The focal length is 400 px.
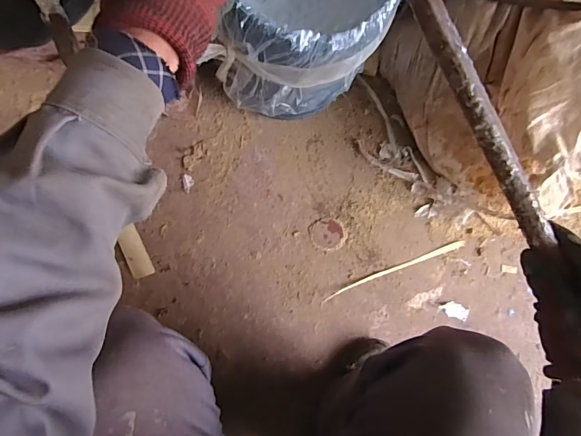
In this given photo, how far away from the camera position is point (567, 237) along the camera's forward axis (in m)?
0.402

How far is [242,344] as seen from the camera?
2.438 feet

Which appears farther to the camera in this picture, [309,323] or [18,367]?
[309,323]

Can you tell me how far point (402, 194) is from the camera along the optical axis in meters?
0.763

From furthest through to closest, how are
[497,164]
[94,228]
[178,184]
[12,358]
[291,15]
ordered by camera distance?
[178,184]
[291,15]
[497,164]
[94,228]
[12,358]

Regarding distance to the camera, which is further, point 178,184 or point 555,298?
point 178,184

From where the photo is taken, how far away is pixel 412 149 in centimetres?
75.2

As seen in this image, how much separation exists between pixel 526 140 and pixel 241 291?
51.9cm

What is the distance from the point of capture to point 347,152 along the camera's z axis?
75.2 centimetres

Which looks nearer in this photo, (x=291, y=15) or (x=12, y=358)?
(x=12, y=358)

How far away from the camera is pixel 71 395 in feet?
0.822

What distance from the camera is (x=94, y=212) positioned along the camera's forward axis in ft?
0.836

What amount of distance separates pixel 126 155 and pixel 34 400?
16.8cm

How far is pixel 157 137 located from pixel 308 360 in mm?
499

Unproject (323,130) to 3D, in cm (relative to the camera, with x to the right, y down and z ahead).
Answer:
(6.2, -16.5, 74.9)

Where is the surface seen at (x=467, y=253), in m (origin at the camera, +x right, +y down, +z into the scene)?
(0.344, 0.070, 0.778)

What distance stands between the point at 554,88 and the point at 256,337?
0.613 metres

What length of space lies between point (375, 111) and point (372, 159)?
0.297ft

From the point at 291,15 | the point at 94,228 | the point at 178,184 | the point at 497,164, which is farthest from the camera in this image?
the point at 178,184

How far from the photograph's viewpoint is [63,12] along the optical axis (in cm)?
40.8

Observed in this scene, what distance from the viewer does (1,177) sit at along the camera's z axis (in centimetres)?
23.7

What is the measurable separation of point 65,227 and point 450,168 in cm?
63.8

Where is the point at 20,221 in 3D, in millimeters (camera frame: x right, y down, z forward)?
(-165, 2, 240)
